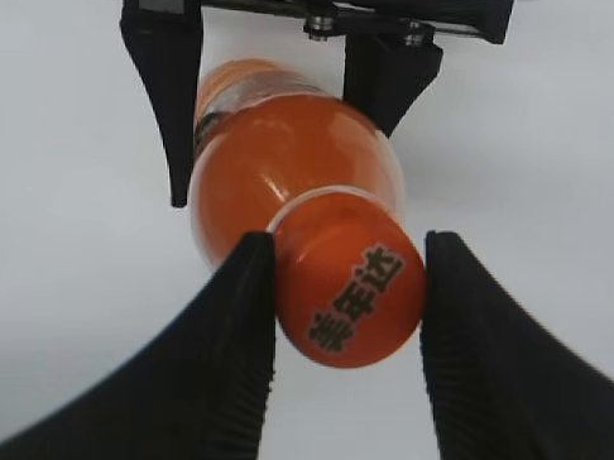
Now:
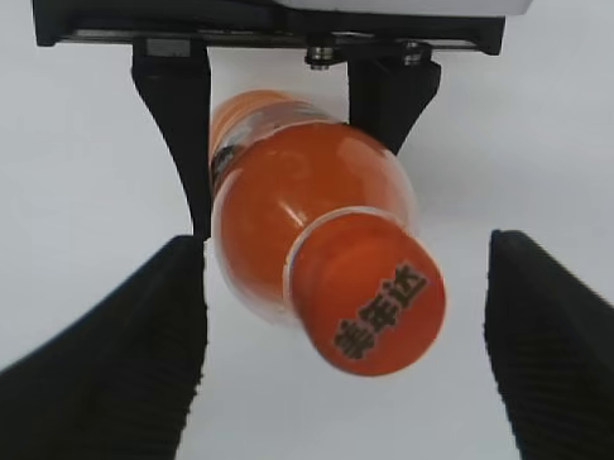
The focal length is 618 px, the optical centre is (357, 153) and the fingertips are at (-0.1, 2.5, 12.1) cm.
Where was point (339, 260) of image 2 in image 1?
[317, 241]
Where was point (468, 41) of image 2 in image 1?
[472, 26]
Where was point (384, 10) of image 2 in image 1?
out of view
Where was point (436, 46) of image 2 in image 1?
[439, 29]
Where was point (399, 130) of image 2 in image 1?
[394, 111]
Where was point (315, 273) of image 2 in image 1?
[291, 253]
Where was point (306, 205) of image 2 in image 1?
[289, 179]
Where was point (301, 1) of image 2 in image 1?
out of view
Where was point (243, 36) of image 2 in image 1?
out of view
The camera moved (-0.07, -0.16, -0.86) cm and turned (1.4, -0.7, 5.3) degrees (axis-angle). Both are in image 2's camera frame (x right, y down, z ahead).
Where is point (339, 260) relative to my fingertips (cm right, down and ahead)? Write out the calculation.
In image 1: (317, 241)
Lens distortion: small
Without the rotation = (317, 241) rotated by (-1.4, 0.7, -5.3) degrees = (333, 259)
Shift in x = 333 - 339 = -6 px, too small to triangulate
Estimated depth ≈ 12.4 cm
Right of the camera = (x - centre x) * depth / focal length = (339 - 357) * 12.4 / 618 = -0.4 cm
Down from the camera = (y - centre y) * depth / focal length = (260 - 153) * 12.4 / 618 = 2.1 cm
From the fingertips = (right, down, depth) - fingertips = (-0.4, 2.1, 12.4) - (-0.1, 2.5, 12.1) = (-0.3, -0.4, 0.3) cm
Would the fingertips close on that exact spot? yes
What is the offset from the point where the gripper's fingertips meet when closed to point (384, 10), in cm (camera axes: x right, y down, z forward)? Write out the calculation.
In image 1: out of view, so can't triangulate
Estimated depth ≈ 14.4 cm
Right of the camera = (x - centre x) * depth / focal length = (384 - 357) * 14.4 / 618 = 0.6 cm
Down from the camera = (y - centre y) * depth / focal length = (10 - 153) * 14.4 / 618 = -3.3 cm
From the fingertips = (right, down, depth) - fingertips = (0.6, -3.3, 14.4) - (-0.1, 2.5, 12.1) = (0.7, -5.8, 2.3) cm
Would the fingertips close on that exact spot? no
